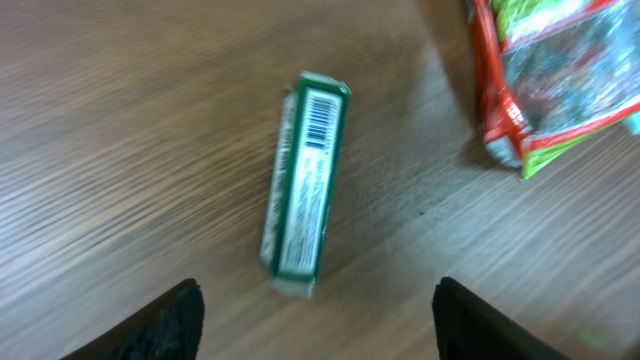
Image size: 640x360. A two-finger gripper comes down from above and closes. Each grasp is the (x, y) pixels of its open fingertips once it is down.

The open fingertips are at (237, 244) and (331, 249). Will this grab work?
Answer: Yes

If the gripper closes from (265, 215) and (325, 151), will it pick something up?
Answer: No

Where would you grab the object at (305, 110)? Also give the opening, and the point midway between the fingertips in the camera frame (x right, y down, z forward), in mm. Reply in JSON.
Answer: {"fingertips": [[252, 175], [336, 188]], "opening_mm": 47, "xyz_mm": [-13, 0, 174]}

